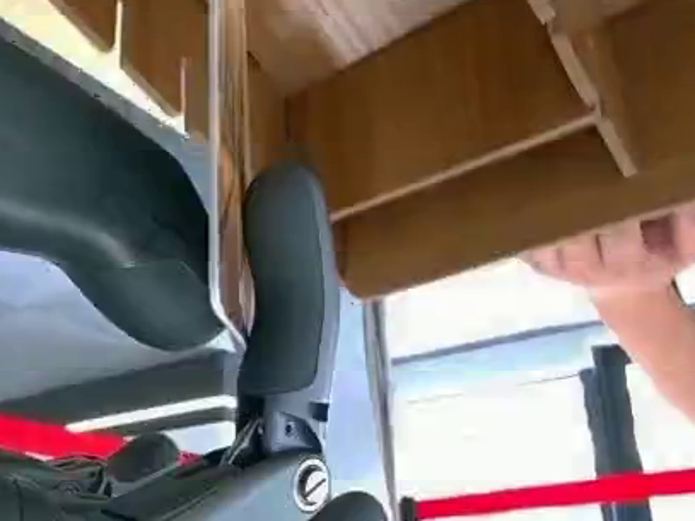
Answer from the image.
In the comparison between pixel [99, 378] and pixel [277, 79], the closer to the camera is pixel [277, 79].
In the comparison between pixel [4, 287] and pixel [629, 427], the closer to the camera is pixel [4, 287].
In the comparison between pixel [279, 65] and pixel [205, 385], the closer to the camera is pixel [279, 65].
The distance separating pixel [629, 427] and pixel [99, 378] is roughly 2.4 metres.
